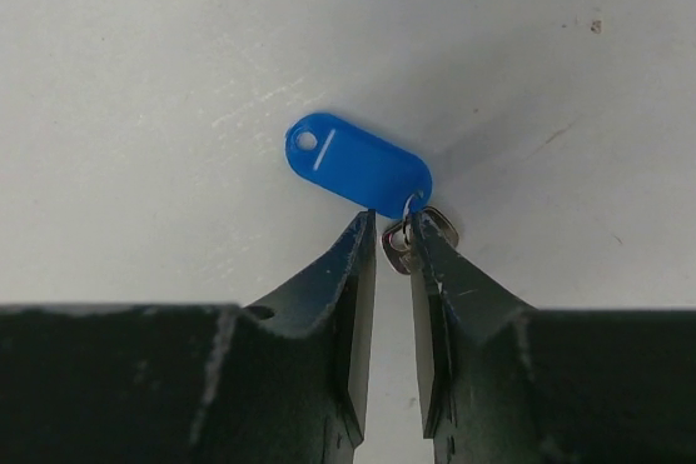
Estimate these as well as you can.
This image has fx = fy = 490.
How long is the blue tag, measured along its longest visible side, in centimeters? -> ~4.9cm
Would the blue tag go between two walls 5cm apart? Answer yes or no. -> yes
